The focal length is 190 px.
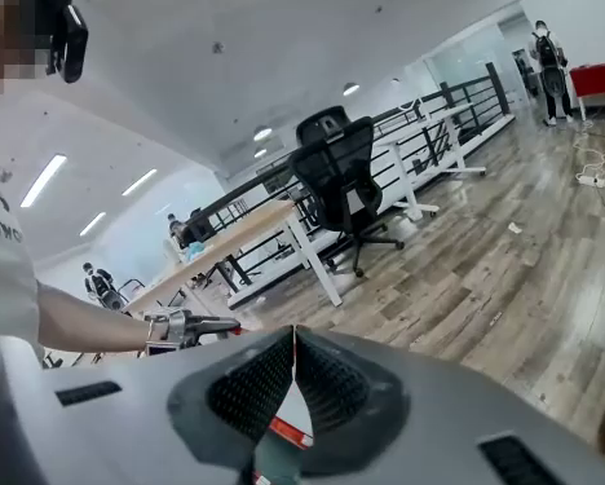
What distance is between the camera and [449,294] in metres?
0.897

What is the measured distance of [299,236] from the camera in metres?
1.109

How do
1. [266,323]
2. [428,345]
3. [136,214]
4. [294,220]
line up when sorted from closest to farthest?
[428,345] → [294,220] → [266,323] → [136,214]

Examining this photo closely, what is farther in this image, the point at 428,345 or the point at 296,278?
the point at 296,278

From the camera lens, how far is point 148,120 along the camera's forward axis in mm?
1491

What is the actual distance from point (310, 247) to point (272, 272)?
104.9 cm

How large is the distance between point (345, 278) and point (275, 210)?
803 millimetres

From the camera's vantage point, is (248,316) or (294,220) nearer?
(294,220)

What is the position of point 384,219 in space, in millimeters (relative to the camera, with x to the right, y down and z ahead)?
(884, -244, 2003)

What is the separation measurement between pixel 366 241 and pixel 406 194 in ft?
2.222

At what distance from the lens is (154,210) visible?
482.5 cm

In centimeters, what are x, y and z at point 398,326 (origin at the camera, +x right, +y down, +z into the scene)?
(49.8, 43.9, 92.2)

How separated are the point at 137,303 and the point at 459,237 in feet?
6.987

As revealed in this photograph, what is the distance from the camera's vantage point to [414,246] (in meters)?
1.382

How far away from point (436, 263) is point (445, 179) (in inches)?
60.99

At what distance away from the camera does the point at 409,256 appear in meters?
1.327

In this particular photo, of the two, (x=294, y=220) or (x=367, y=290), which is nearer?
(x=294, y=220)

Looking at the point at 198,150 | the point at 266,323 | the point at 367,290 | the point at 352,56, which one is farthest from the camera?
the point at 352,56

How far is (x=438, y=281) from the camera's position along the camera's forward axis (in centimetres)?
100.6

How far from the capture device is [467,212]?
52.04 inches

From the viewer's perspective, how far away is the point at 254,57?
2.804 meters

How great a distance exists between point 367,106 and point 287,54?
325.5 centimetres

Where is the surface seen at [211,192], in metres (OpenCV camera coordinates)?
(-2.742, -1.500, 5.400)
